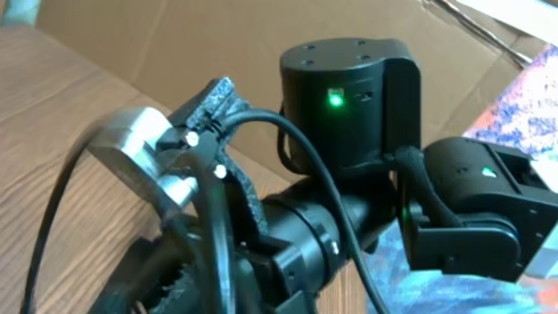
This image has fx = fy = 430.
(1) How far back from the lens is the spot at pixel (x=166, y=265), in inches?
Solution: About 7.9 in.
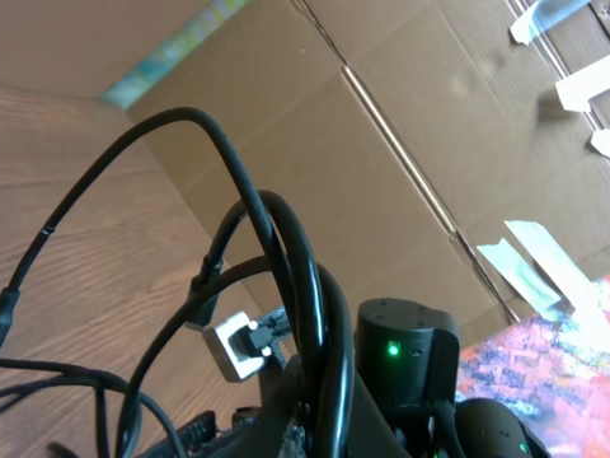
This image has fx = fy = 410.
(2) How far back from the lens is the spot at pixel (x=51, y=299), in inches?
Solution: About 20.1 in.
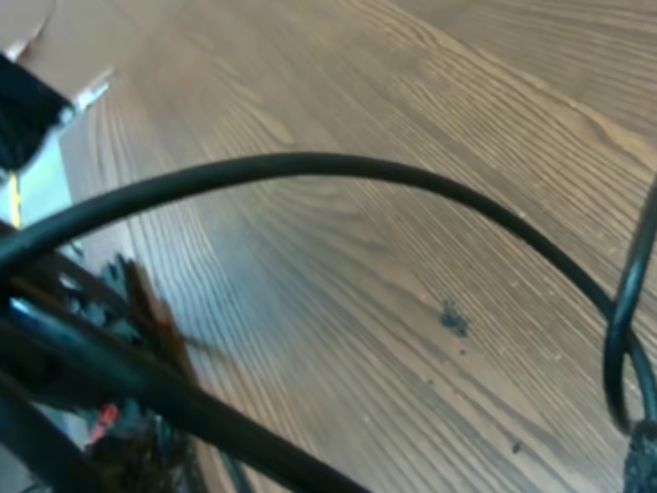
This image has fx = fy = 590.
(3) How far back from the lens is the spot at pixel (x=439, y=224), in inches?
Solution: About 15.9 in.
